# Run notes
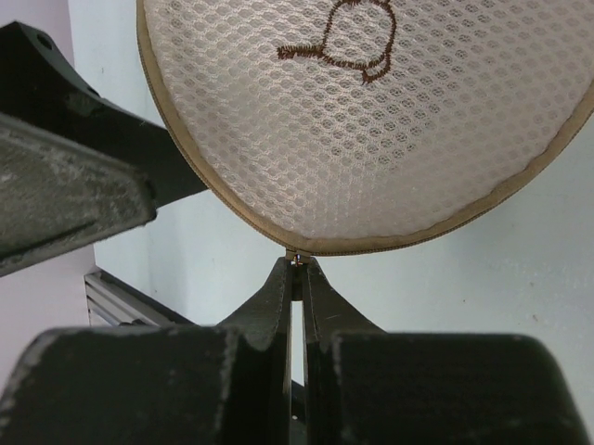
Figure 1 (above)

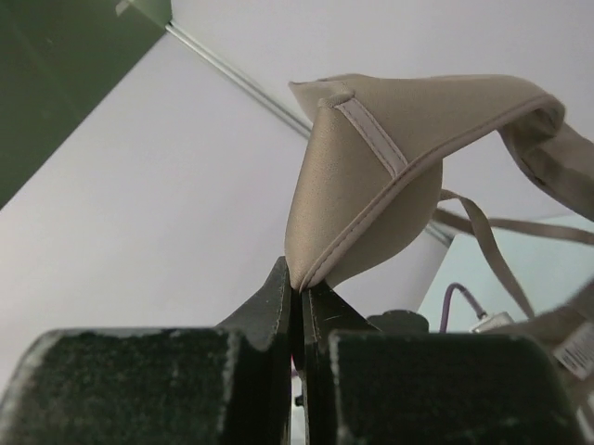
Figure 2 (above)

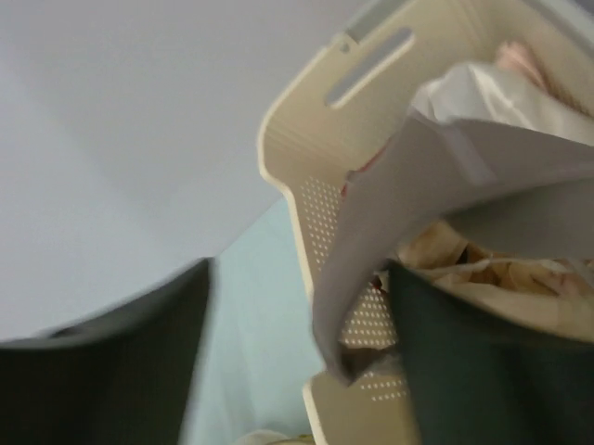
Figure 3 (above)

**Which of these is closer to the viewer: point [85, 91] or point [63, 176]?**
Point [85, 91].

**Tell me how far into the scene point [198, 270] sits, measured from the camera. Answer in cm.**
I'd say 13.3 centimetres.

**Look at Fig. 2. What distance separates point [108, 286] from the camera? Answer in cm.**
Maybe 80.4 centimetres.

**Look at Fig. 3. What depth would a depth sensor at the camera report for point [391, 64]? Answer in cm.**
I'd say 38.2 centimetres.

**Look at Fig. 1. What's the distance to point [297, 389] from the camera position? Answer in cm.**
About 9.0 centimetres.

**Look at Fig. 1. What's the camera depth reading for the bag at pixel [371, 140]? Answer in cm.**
That's 13.1 centimetres.

